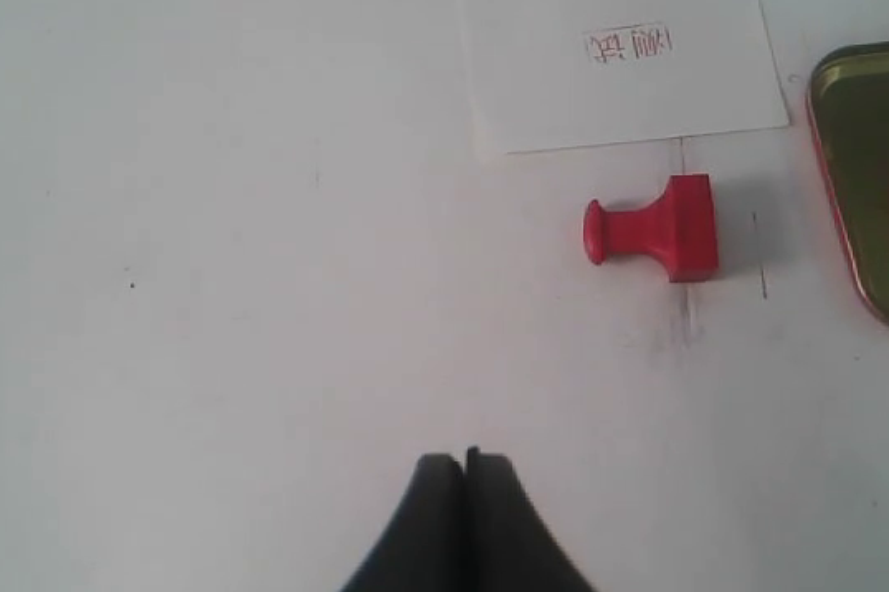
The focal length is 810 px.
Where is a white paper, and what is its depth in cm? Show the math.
Pixel: (603, 40)
Endpoints: (465, 49), (762, 20)
Apparent size = √((762 - 465)² + (49 - 20)²) = 298 px
True size ≈ 14.1 cm
Depth = focal length × true size / apparent size = 810 × 14.1 / 298 = 38.3 cm
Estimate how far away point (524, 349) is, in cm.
34.1
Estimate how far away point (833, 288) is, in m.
0.352
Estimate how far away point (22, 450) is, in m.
0.324
